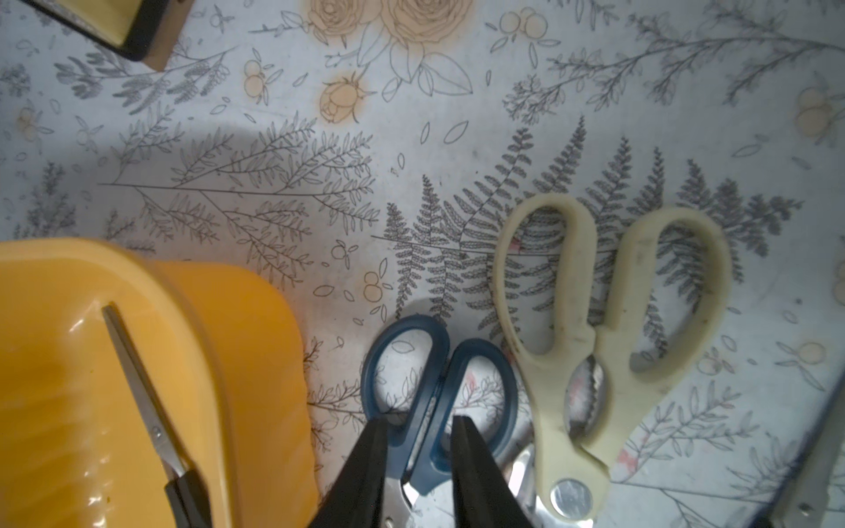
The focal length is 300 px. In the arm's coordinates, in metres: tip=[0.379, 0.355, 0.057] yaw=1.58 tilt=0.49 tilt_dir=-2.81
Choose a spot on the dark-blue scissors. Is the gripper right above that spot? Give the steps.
Dark-blue scissors: at (442, 361)
Spot straight below the gripper: (432, 391)
Gap right in the picture: about 0.004 m
Gap up in the picture: about 0.012 m
Picture right, in the arm's axes = (cos(yaw), sin(yaw)) = (cos(1.58), sin(1.58)) = (-0.009, 1.000)
Picture up, in the arm's axes = (-sin(yaw), cos(yaw)) = (-1.000, -0.009)
Move = gap right * picture right + gap up * picture up = 0.004 * (-0.009, 1.000) + 0.012 * (-1.000, -0.009) = (-0.012, 0.004) m
Goal = tip + move = (0.379, 0.355) + (-0.012, 0.004) = (0.367, 0.359) m
Distance to move = sqrt((-0.012)^2 + 0.004^2) = 0.013 m
Lined up (within 0.02 m)? 0.013 < 0.02, so yes
